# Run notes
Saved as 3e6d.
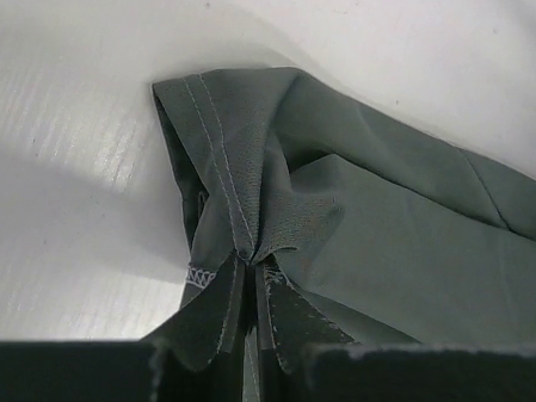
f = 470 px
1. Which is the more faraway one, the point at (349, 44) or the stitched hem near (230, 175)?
point at (349, 44)
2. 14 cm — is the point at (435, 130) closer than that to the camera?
No
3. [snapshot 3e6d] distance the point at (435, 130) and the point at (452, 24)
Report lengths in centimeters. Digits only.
5.8
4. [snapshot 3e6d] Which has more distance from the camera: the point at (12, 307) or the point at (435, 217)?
point at (435, 217)
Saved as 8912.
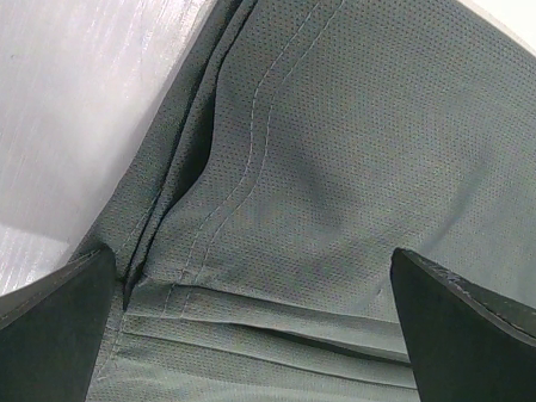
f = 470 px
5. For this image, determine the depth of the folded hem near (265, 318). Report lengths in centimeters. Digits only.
17.8
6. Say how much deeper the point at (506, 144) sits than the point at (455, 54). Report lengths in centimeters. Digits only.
2.4
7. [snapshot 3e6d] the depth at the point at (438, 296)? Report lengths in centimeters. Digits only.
26.3
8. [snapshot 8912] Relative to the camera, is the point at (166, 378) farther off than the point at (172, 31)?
Yes
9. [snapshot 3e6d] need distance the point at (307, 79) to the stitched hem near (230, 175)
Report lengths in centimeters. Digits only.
7.6
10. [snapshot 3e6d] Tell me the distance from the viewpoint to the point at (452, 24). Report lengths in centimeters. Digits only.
25.5
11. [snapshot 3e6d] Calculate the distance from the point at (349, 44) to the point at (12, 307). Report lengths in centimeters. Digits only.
18.7
